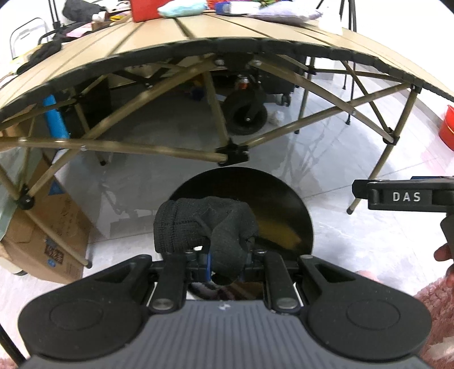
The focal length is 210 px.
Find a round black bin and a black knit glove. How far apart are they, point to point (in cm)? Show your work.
Round black bin: at (281, 196), depth ~ 33.1 cm
Black knit glove: at (204, 224), depth ~ 14.5 cm
Gap across the image ~ 10.4 cm
Depth gap = 33.1 - 14.5 = 18.6 cm
Distance = sqrt(gap across the image**2 + depth gap**2) = sqrt(10.4**2 + 18.6**2) = 21.3 cm
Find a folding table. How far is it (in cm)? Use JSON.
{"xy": [159, 37], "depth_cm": 13.3}
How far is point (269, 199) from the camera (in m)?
0.348
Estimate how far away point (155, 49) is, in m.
0.109
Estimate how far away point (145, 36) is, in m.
0.145
